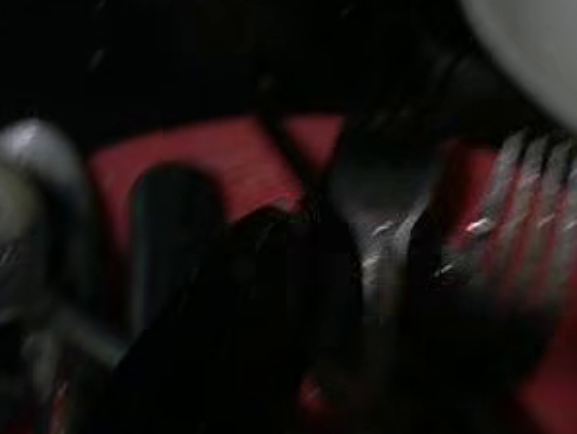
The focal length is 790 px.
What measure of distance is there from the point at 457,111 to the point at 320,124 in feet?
0.115

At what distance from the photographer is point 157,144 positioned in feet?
0.689

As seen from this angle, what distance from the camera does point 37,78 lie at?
0.287m

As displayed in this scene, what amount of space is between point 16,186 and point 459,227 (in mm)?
100

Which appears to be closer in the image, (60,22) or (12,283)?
(12,283)

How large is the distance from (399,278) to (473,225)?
2.5cm

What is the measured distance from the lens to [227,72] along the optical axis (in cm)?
26.1

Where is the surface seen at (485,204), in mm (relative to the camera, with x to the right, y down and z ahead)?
(44, -3, 176)

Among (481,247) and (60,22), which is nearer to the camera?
(481,247)

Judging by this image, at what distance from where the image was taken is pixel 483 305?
164 millimetres

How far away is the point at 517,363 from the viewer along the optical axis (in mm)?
159

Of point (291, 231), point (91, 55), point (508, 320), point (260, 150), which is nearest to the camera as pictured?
point (291, 231)

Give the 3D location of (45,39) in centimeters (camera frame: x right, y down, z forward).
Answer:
(-8.6, -6.4, 29.9)

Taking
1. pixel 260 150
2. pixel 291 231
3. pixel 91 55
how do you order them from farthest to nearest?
pixel 91 55 > pixel 260 150 > pixel 291 231

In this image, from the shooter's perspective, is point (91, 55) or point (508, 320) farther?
point (91, 55)

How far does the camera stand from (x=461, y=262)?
169 millimetres

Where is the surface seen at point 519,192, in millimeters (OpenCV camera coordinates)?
(51, -5, 175)

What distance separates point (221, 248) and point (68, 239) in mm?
101

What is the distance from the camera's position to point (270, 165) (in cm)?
19.9

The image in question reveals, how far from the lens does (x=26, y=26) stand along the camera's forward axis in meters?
0.307

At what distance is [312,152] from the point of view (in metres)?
0.197

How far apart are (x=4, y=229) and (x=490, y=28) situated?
4.64 inches
